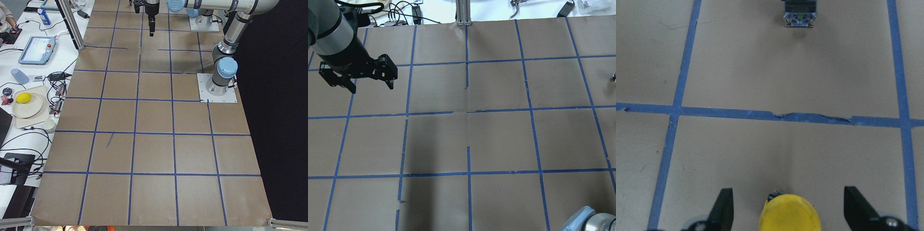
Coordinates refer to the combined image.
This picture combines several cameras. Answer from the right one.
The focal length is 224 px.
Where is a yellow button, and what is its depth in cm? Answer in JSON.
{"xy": [789, 220], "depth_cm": 17.3}
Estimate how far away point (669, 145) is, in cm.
23.6
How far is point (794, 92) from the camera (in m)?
0.241
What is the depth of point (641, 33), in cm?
27.3
